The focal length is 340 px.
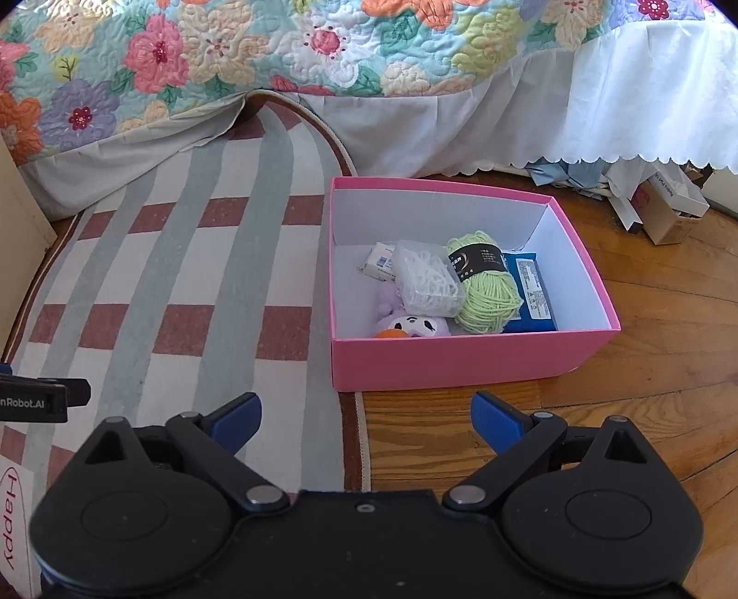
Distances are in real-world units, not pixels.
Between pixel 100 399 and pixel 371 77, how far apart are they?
52.9 centimetres

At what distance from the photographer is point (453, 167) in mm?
534

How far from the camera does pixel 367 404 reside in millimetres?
336

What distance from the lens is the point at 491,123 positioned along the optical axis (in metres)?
0.46

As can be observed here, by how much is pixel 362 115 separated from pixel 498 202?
0.751 ft

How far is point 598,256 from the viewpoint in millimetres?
489

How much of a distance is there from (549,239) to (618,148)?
0.19 meters

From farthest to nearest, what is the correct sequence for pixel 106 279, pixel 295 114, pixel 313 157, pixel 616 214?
1. pixel 616 214
2. pixel 313 157
3. pixel 295 114
4. pixel 106 279

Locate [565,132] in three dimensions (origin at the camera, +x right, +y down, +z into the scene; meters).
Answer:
(0.318, -0.297, 0.419)

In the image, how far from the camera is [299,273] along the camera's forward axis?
1.364 feet

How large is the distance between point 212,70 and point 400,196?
0.36m

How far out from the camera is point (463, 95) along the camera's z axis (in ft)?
1.27

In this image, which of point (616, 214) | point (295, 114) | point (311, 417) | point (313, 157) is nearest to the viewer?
point (311, 417)

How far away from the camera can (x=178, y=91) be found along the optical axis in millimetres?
420

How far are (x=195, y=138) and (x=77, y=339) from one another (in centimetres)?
40.1

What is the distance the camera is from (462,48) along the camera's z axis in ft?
1.04

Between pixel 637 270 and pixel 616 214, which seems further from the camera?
pixel 616 214

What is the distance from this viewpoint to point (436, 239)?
441 millimetres

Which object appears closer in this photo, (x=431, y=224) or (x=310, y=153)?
(x=431, y=224)

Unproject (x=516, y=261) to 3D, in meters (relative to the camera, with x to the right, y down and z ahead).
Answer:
(0.199, -0.076, 0.418)

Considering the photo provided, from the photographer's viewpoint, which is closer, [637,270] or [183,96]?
[183,96]

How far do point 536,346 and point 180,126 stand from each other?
0.63m

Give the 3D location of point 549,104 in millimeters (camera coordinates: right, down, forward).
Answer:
(298, -345, 417)
